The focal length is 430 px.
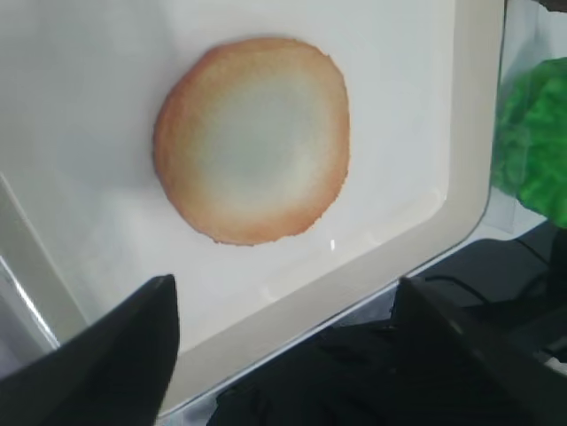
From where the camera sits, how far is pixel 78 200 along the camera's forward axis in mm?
177

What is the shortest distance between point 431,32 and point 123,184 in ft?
0.565

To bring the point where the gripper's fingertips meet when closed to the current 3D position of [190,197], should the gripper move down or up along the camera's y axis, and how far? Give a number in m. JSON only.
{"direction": "up", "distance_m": 0.026}

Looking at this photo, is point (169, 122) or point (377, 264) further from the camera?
point (377, 264)

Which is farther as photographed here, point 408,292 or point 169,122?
point 169,122

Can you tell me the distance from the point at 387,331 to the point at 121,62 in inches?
19.11

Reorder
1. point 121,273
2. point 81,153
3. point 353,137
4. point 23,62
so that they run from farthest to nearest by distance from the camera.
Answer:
point 353,137, point 121,273, point 81,153, point 23,62

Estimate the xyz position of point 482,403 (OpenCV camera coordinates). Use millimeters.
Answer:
(33, 35, 73)

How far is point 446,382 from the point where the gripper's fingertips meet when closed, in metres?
0.047

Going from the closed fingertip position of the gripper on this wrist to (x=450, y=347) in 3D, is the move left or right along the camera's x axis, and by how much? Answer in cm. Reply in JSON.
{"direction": "right", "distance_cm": 3.2}

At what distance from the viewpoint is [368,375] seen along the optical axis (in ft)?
1.558

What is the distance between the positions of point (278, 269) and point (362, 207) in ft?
0.205

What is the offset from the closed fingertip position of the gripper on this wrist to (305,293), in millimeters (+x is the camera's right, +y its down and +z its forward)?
(11, 32, 138)

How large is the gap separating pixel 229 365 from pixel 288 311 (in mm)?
44

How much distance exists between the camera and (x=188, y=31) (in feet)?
0.559

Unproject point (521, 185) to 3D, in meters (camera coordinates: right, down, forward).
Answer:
(0.155, -0.005, 0.286)

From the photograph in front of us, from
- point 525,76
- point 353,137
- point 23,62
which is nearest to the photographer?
point 23,62

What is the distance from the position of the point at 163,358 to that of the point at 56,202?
0.313ft

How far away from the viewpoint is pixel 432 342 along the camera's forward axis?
0.095 meters

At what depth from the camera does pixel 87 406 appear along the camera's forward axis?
0.071 metres

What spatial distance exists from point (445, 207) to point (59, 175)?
0.232 meters

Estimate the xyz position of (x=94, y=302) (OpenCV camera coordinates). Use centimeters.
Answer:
(-8.6, 4.9, 19.8)

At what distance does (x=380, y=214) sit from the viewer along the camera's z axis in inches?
10.61

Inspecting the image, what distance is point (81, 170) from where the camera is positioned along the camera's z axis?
17.3 centimetres

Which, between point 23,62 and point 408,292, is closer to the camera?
point 408,292

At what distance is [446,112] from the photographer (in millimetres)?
261

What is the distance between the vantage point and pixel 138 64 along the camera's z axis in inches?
6.57
